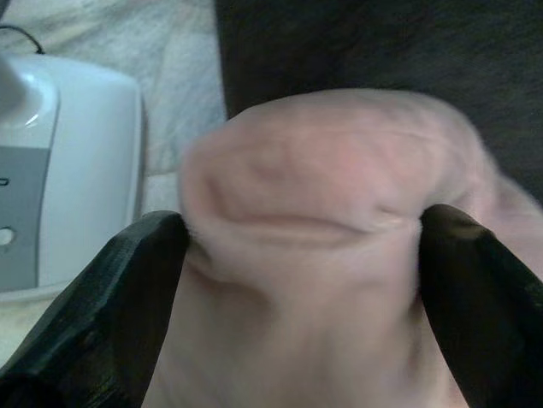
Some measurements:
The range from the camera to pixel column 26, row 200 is 11.3 inches.
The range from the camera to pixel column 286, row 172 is 3.1 inches.
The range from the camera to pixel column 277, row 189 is 3.1 inches.
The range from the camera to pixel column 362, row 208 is 3.0 inches.
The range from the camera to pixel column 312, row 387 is 3.2 inches.
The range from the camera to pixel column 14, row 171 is 11.8 inches.
